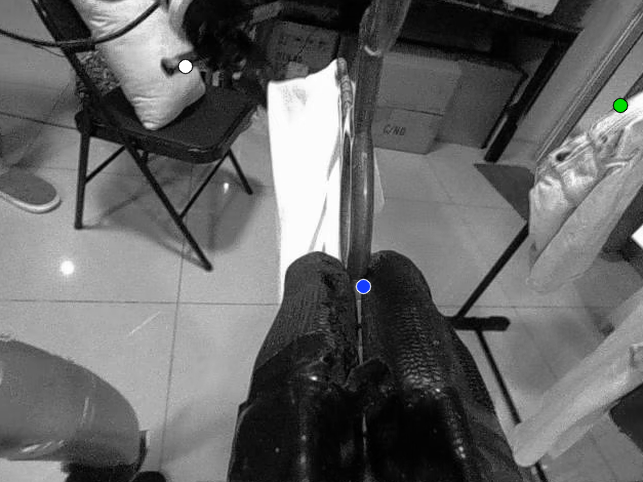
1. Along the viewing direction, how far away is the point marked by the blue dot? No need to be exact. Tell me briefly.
Looks like 89 millimeters.
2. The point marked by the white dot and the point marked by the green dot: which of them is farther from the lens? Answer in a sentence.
The point marked by the green dot sits farther back.
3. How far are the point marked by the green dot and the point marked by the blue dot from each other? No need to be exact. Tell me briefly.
Best guess: 768 millimeters.
